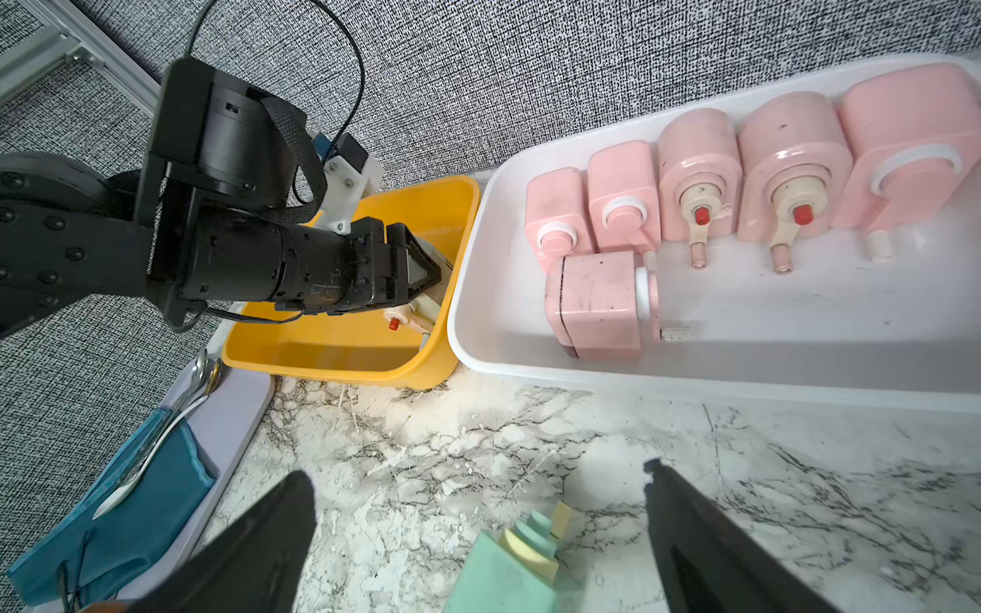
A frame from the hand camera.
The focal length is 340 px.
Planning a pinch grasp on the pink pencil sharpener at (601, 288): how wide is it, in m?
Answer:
around 0.077 m
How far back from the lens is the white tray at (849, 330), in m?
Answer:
around 0.234 m
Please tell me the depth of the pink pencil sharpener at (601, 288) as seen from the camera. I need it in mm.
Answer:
around 243 mm
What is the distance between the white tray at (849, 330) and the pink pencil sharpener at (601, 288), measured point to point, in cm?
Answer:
around 17.0 cm
